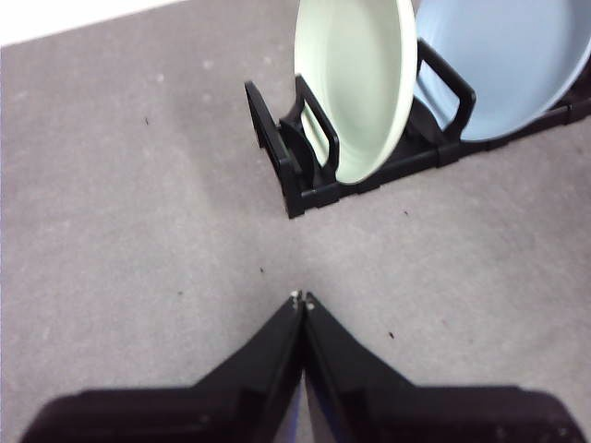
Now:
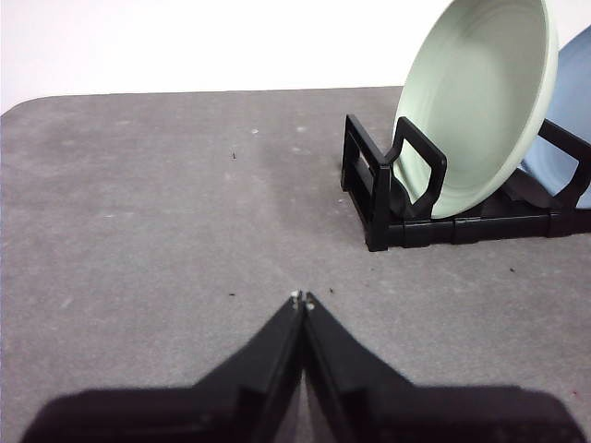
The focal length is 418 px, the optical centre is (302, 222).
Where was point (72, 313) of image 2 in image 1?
[55, 342]
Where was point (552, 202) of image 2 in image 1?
[440, 138]
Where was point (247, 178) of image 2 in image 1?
[166, 151]
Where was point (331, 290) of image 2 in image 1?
[261, 269]
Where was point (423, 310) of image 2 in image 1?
[335, 272]
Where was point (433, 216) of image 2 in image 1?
[338, 180]
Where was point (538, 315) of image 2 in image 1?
[423, 256]
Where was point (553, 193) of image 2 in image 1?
[441, 126]
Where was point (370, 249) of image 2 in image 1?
[290, 216]
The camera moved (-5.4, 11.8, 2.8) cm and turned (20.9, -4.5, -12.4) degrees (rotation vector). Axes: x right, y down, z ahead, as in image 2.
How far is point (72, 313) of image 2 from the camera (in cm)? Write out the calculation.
Same point in image 1: (55, 342)
Lens distortion: small
Without the rotation = (55, 342) rotated by (-20.9, 4.5, 12.4) degrees = (22, 458)
Disparity in y = 458 - 313 = 145 px
Pixels from centre = 458 - 222 = 236 px
Depth = (focal length * move down - pixels from centre * move ahead) / disparity = (418 * 11.8 - 236 * 2.8) / 145 = (4932.4 - 660.8) / 145 = 4271.6 / 145 = 29.5 cm
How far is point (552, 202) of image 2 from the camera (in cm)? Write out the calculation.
Same point in image 1: (440, 138)
Lens distortion: small
Without the rotation = (440, 138) rotated by (-20.9, 4.5, 12.4) degrees = (477, 328)
Disparity in y = 328 - 202 = 126 px
Pixels from centre = 328 - 222 = 106 px
Depth = (focal length * move down - pixels from centre * move ahead) / disparity = (418 * 11.8 - 106 * 2.8) / 126 = (4932.4 - 296.8) / 126 = 4635.6 / 126 = 36.8 cm
